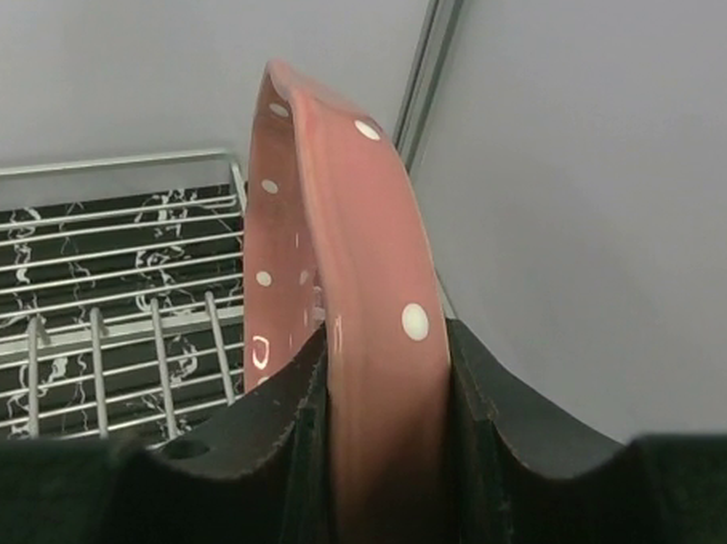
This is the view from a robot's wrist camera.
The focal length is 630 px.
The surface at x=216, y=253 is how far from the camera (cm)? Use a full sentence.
In this image, the depth of the surface at x=216, y=253 is roughly 65.2 cm.

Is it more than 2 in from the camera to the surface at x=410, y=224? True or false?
True.

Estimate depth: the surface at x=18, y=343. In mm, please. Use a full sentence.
Looking through the camera, the surface at x=18, y=343 is about 564 mm away.

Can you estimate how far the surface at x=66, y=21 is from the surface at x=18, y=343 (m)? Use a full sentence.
In the real scene, the surface at x=18, y=343 and the surface at x=66, y=21 are separated by 0.276 m, point to point.

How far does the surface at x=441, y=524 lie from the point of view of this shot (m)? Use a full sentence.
In camera coordinates, the surface at x=441, y=524 has a depth of 0.102 m.

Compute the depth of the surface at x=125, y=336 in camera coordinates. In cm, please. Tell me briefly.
The surface at x=125, y=336 is at a depth of 58.3 cm.

